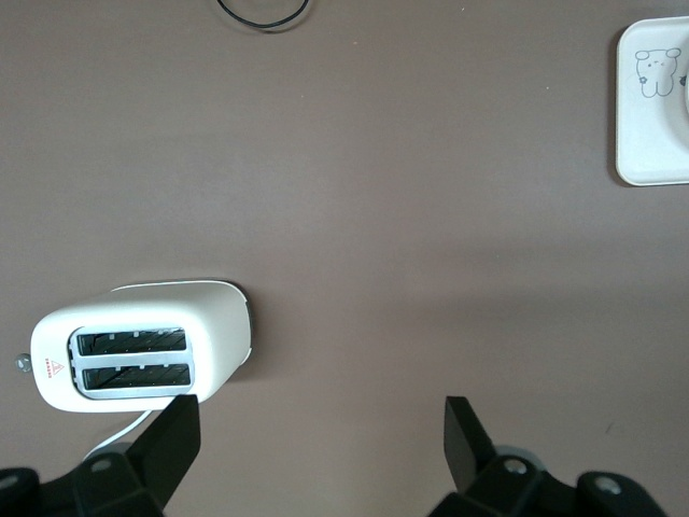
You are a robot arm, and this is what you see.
the spot at pixel (64,386) or the spot at pixel (408,140) in front: spot at pixel (64,386)
Euclidean the spot at pixel (281,404)–the spot at pixel (408,140) (centimeters): 44.1
the spot at pixel (658,161) distance from lens (centimeters): 58.3
camera range to the spot at pixel (484,80) (centimeters): 58.5
depth at the spot at pixel (281,404) (centimeters): 64.6
